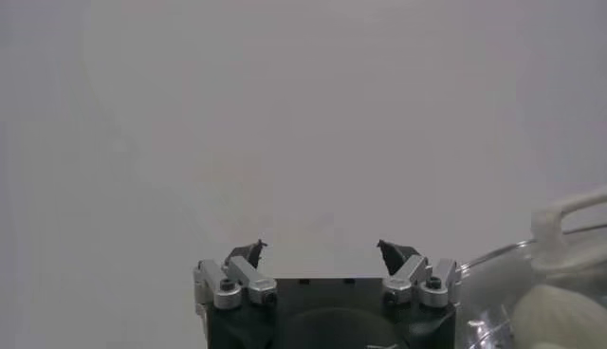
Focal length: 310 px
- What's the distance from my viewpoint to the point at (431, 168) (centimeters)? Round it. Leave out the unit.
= 52
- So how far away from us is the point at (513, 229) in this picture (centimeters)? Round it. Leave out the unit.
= 52
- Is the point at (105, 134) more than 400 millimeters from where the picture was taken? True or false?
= True
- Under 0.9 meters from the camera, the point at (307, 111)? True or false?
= True
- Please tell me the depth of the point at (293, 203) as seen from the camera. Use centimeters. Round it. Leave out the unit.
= 51
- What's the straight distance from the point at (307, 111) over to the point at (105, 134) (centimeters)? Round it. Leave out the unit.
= 33
